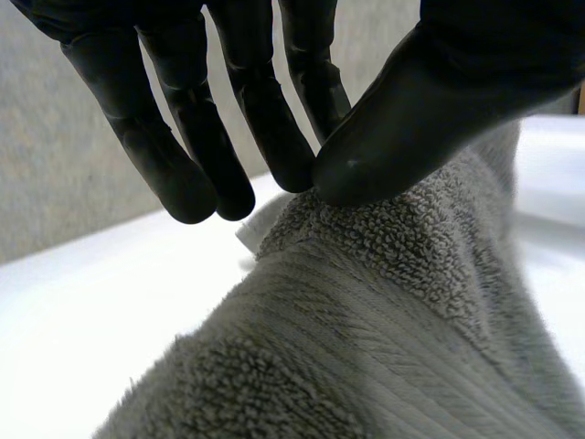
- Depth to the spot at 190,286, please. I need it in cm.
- 42.0 cm
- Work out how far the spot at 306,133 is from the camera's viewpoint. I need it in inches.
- 31.6 in
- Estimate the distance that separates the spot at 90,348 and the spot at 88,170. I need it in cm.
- 40.2 cm
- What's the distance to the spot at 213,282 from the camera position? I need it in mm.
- 418 mm
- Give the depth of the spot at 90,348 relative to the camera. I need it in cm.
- 35.1 cm
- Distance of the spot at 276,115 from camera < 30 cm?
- Yes
